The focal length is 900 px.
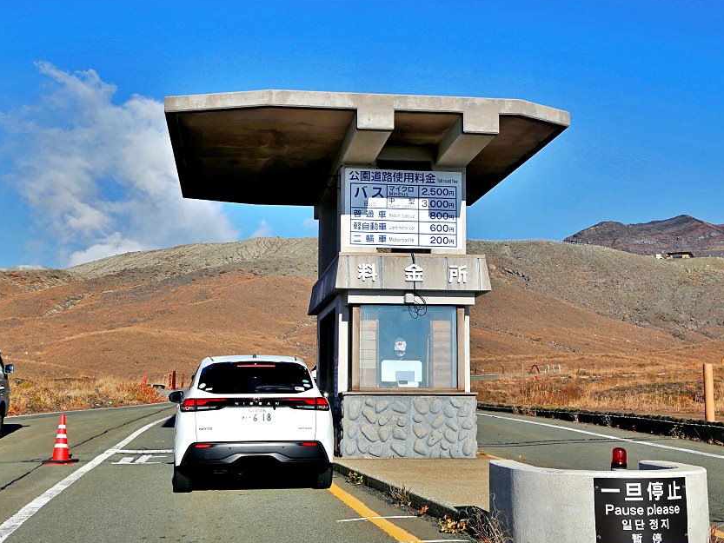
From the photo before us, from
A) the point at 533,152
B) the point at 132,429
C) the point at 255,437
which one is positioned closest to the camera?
the point at 255,437

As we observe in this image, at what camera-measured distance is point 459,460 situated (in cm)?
1453

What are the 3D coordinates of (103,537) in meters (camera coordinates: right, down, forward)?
(-2.32, 2.39, 8.18)

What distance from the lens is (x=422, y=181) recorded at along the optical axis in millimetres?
16382

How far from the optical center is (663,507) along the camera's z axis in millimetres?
5982

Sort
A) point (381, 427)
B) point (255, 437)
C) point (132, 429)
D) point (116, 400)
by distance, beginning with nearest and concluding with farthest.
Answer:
point (255, 437) < point (381, 427) < point (132, 429) < point (116, 400)

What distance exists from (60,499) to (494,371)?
6386cm

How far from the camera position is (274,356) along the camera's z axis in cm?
1148

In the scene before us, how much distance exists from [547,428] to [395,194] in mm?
8844

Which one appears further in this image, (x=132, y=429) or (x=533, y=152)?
(x=132, y=429)

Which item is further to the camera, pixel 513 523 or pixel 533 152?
pixel 533 152

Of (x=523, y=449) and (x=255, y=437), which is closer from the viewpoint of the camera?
(x=255, y=437)

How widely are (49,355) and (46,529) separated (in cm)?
7434

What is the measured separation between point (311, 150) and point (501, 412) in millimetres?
16152

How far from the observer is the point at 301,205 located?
74.2ft

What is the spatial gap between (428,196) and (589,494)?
10734 mm

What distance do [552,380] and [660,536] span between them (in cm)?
4607

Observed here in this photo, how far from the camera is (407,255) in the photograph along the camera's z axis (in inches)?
610

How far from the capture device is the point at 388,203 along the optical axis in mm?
16216

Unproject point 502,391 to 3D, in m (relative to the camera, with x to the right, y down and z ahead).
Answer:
(6.90, 5.87, 43.95)

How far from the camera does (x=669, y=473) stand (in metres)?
6.06

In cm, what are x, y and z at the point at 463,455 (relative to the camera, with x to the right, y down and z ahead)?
(168, 304, 1483)

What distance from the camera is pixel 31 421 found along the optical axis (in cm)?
2502
